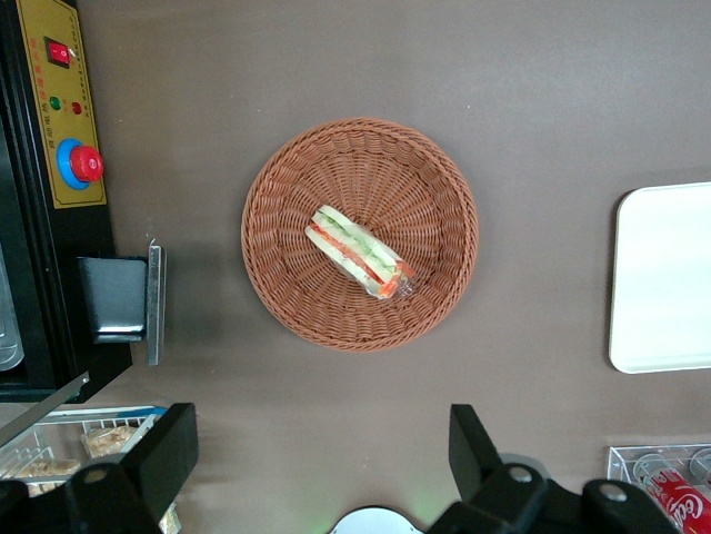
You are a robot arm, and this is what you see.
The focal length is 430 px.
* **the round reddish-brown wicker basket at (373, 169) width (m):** 0.290
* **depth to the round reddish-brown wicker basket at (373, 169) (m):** 0.552
